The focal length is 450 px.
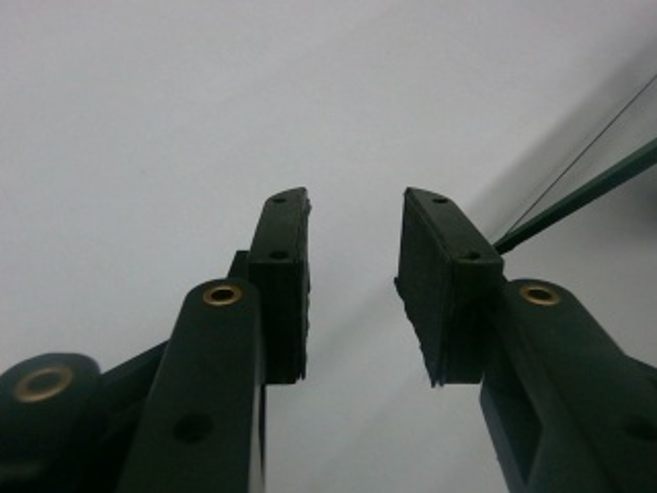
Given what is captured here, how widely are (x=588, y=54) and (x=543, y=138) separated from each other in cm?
9.0

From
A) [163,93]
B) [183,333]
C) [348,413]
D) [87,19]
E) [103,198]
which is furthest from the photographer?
[87,19]

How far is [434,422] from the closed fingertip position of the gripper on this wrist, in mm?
92

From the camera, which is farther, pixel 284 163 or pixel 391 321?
pixel 284 163

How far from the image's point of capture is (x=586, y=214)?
0.212m

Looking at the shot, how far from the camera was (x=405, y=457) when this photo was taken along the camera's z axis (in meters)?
0.153

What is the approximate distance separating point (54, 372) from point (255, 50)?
0.250 meters

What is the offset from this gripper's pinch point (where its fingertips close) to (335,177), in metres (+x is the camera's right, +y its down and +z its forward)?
(-0.001, -0.029, 0.111)

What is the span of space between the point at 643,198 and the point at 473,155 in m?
0.085

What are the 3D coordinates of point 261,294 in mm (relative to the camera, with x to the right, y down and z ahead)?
(-12, 9, 83)

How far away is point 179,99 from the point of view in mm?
244

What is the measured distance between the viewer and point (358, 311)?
0.182 metres

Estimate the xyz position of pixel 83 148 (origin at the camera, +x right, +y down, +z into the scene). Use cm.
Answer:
(-12.4, -4.9, 22.3)

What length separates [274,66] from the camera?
261mm

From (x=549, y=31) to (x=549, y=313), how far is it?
0.940ft

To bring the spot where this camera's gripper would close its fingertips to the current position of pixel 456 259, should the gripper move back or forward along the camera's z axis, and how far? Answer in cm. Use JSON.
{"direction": "back", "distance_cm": 2.8}

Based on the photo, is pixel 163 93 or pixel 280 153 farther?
pixel 163 93

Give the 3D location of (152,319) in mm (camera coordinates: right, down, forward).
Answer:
(-70, 29, 177)

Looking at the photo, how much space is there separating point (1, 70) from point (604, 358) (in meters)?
0.316

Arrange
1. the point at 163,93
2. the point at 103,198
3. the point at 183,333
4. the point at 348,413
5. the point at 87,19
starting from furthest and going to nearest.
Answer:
the point at 87,19 > the point at 163,93 > the point at 103,198 > the point at 348,413 > the point at 183,333

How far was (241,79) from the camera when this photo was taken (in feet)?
0.835

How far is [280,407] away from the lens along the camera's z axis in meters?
0.161

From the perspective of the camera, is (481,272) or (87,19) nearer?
(481,272)

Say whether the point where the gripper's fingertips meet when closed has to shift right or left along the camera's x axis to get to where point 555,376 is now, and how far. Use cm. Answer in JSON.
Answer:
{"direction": "right", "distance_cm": 2.6}

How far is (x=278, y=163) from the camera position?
0.222 metres

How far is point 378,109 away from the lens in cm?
24.5

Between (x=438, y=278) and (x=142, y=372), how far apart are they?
5.5cm
